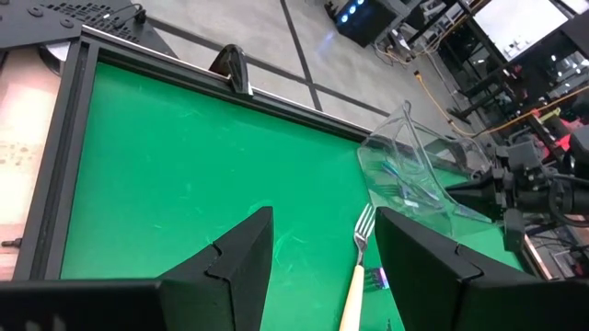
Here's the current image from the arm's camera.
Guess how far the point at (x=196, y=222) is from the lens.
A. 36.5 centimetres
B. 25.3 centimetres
B

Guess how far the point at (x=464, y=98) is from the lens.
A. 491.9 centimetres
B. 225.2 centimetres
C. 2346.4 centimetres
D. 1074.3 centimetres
A

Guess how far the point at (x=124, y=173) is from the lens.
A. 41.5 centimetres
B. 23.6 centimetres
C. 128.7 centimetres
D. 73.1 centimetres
B

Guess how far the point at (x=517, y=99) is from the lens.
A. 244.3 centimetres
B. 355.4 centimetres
B

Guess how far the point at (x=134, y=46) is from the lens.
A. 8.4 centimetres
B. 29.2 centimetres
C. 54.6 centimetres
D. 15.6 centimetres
B

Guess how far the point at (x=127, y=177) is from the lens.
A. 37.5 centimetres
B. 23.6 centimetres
B

